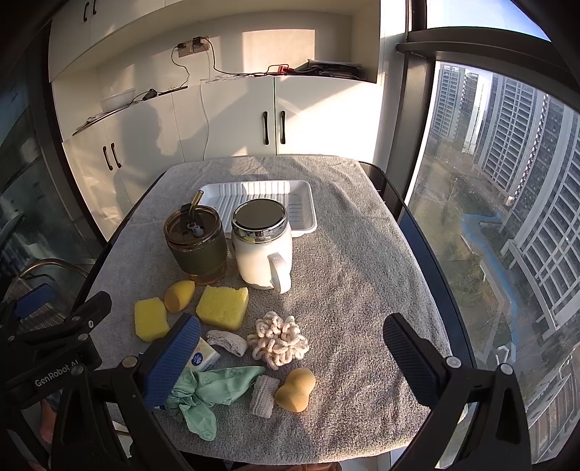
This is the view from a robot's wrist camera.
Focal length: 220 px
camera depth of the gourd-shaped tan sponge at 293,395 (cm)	21
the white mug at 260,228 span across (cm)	8
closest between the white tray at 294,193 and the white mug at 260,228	white mug
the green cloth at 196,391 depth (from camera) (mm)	201
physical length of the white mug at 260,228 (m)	0.14
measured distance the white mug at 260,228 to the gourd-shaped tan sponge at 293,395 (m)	0.20
